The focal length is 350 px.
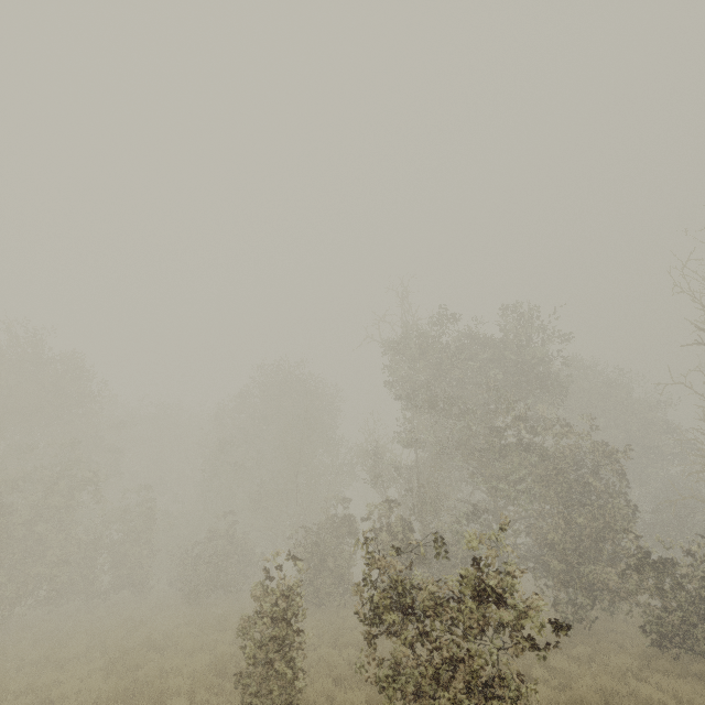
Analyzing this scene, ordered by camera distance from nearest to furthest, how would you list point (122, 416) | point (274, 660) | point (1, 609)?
point (274, 660) < point (1, 609) < point (122, 416)

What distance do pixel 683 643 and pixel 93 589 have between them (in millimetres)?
24113

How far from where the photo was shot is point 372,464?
2053 centimetres

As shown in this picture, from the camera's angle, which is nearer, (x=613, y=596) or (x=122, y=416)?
(x=613, y=596)

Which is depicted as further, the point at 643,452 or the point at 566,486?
the point at 643,452

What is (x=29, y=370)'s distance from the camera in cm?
2073

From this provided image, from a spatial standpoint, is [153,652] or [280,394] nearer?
[153,652]

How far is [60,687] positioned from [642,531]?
29.0 meters

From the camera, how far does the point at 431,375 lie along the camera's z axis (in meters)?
17.1

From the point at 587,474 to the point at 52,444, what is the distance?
2444cm

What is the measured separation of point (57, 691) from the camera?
816cm

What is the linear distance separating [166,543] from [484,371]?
88.9 feet

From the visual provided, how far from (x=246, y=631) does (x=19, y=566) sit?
575 inches

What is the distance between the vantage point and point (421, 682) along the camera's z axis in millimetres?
5484

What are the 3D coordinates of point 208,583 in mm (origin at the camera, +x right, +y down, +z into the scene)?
(-7659, 12296, 18781)

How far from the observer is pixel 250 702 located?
6898 millimetres

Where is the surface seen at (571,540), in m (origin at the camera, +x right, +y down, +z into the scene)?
(8.22, 7.06, 13.26)

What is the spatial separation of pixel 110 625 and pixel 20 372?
14.9m

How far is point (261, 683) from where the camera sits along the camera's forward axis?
7.36 m

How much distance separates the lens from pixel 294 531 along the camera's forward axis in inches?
671

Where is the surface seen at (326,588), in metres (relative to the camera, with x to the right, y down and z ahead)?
(-1.18, 10.78, 16.08)

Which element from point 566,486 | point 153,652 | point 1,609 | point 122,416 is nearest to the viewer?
point 153,652

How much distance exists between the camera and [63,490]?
1661cm
